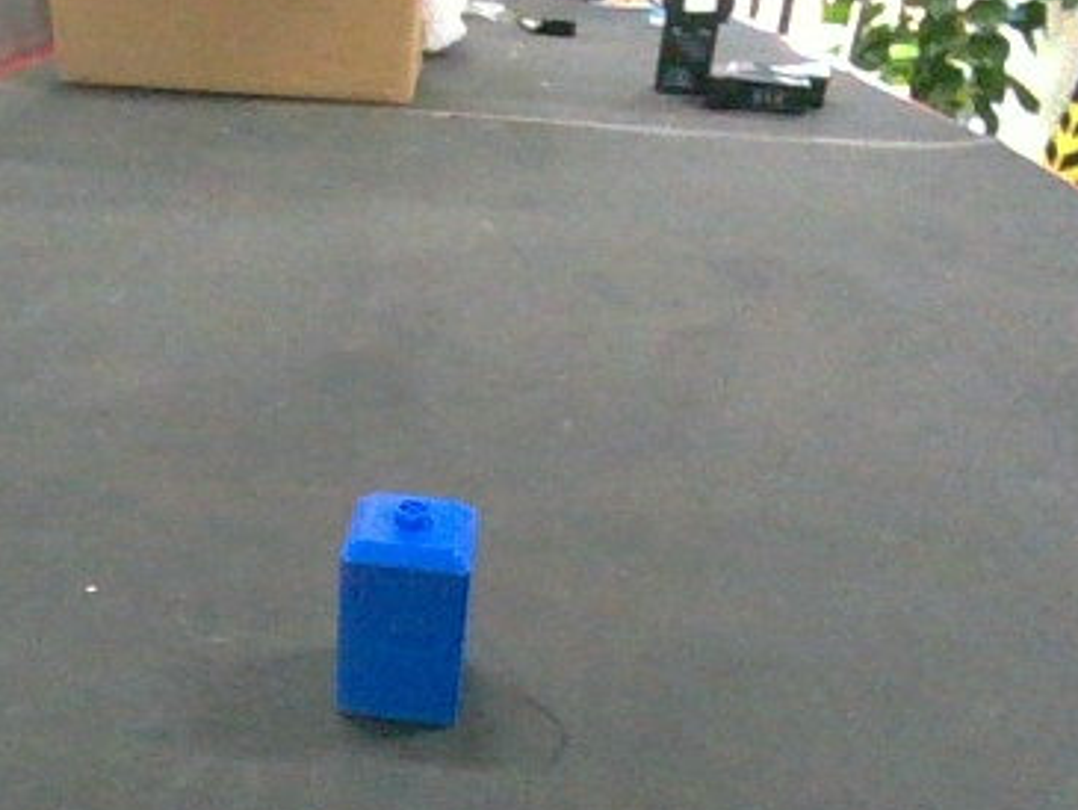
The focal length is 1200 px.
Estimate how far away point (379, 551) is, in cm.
40.9
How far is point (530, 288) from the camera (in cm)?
89.3
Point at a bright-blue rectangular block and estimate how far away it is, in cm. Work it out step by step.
Location: (406, 563)
Edge pixels: (392, 721), (414, 497)
Apparent span = √((414 - 392)² + (721 - 497)²) = 225 px
Actual span ≈ 8.3 cm
Depth = focal length · actual span / apparent span = 1200 · 8.3 / 225 = 44.3 cm
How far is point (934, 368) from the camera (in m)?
0.79
